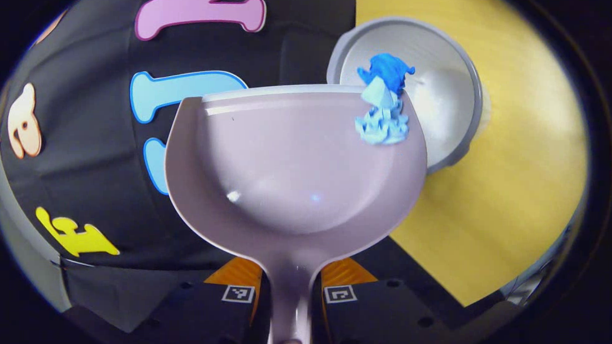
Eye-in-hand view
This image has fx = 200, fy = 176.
The surface at column 341, row 200 sits 14.9 centimetres from the camera.
The surface at column 294, row 286 sits 9.6 centimetres from the camera.
The surface at column 318, row 275 sits 9.8 centimetres from the camera.
The surface at column 292, row 219 sits 14.5 centimetres from the camera.
The surface at column 230, row 247 sits 10.5 centimetres from the camera.
